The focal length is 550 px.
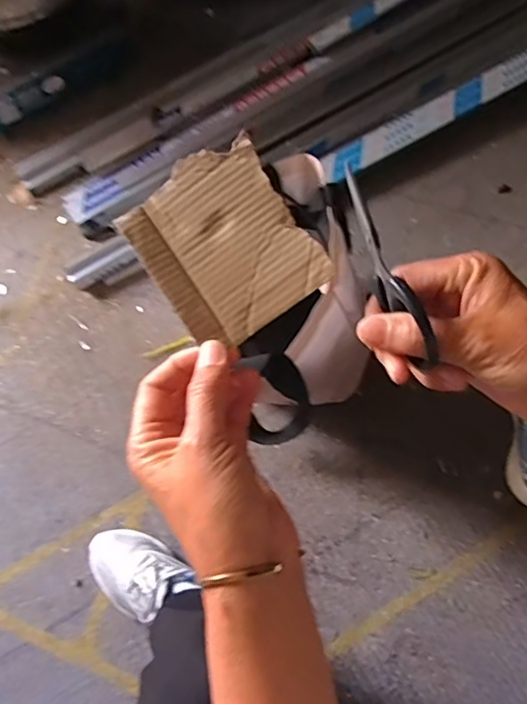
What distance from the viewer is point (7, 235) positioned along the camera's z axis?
1.10 metres

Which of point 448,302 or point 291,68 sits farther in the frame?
point 291,68

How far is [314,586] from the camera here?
78.6cm

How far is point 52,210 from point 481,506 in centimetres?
94.8

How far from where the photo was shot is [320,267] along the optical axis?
309mm

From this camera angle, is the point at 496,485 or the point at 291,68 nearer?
the point at 496,485

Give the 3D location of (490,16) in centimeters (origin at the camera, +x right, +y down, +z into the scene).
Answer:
(50.4, -74.3, 124.2)

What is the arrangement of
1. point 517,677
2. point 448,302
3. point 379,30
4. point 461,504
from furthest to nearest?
point 379,30
point 461,504
point 517,677
point 448,302

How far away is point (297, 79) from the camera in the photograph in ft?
3.80

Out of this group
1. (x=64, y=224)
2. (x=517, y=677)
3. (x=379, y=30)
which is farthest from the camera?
(x=379, y=30)

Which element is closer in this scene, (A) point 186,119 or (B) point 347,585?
(B) point 347,585

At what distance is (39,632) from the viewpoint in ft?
2.60

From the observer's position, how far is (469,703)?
714 millimetres

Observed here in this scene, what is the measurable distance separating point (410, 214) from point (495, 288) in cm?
79.7

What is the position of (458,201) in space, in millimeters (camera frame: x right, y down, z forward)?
(369, -283, 1050)

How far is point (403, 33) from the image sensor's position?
1.23 metres

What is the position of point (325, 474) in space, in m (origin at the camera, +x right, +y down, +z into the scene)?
(0.097, 0.190, 0.859)

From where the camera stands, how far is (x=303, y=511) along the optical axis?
82.9 cm

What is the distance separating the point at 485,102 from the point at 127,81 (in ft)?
2.62

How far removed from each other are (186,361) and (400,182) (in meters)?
0.87

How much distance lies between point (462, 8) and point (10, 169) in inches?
41.44

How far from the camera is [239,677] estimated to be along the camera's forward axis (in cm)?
25.5

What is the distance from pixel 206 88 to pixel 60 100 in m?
0.38
